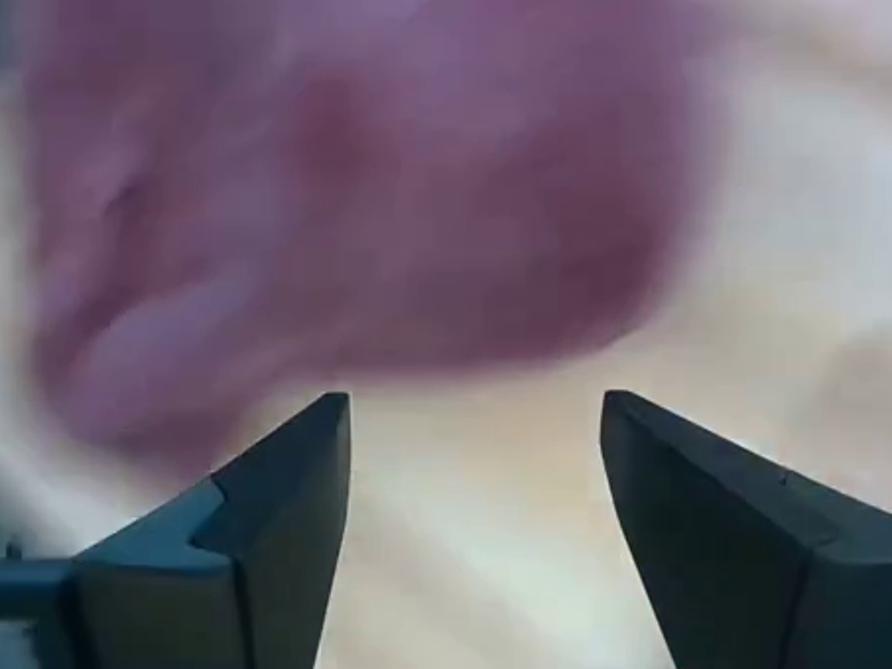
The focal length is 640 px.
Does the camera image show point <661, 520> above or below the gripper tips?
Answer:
below
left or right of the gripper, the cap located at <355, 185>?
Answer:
left
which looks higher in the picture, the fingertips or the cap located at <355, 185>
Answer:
the cap located at <355, 185>
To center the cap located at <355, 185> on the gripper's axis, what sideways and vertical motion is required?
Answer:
left by 3.3cm, up by 2.4cm
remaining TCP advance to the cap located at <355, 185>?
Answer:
11.5cm
